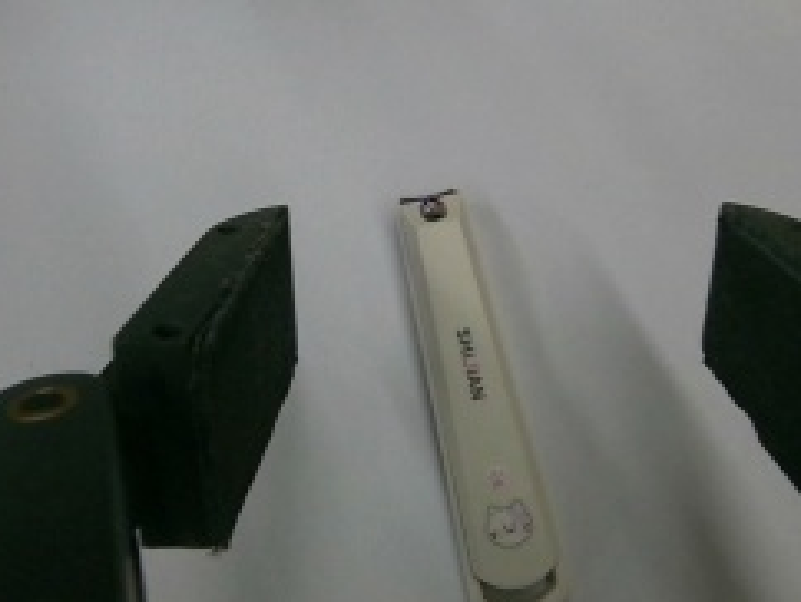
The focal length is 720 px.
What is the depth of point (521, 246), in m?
0.137
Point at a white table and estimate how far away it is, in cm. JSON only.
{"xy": [77, 31], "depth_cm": 16.2}
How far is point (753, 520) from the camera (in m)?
0.114
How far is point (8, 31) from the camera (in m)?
0.162
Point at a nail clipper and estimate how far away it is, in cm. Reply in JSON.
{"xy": [471, 411], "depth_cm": 11.2}
